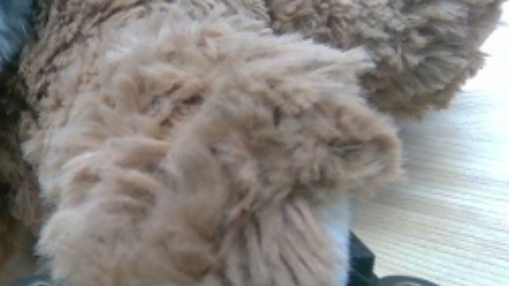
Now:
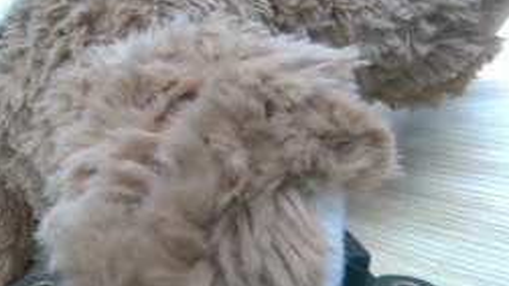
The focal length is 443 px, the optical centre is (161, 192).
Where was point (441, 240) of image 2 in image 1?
[436, 255]
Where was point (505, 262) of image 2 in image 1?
[501, 278]
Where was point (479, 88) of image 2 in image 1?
[464, 103]
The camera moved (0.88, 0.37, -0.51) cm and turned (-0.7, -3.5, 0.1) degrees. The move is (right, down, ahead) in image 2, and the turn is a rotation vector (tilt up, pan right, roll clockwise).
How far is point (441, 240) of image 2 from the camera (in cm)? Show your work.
Same point in image 1: (436, 255)
Lens distortion: small
Corrected for the turn = (436, 255) rotated by (0.7, 3.5, -0.1) degrees = (475, 251)
Disparity in x = 475 - 441 = 34 px
Pixels from centre = 475 - 161 = 314 px
Depth = (focal length · move right - pixels from centre · move ahead) / disparity = (443 · 0.88 - 314 · (-0.51)) / 34 = (389.84 - (-160.14)) / 34 = 549.98 / 34 = 16.2 cm
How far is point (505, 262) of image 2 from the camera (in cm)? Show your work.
Same point in image 1: (501, 278)
Lens distortion: small
Corrected for the turn = (501, 278) rotated by (0.7, 3.5, -0.1) degrees = (545, 276)
Disparity in x = 545 - 505 = 40 px
Pixels from centre = 545 - 161 = 384 px
Depth = (focal length · move right - pixels from centre · move ahead) / disparity = (443 · 0.88 - 384 · (-0.51)) / 40 = (389.84 - (-195.84)) / 40 = 585.68 / 40 = 14.6 cm
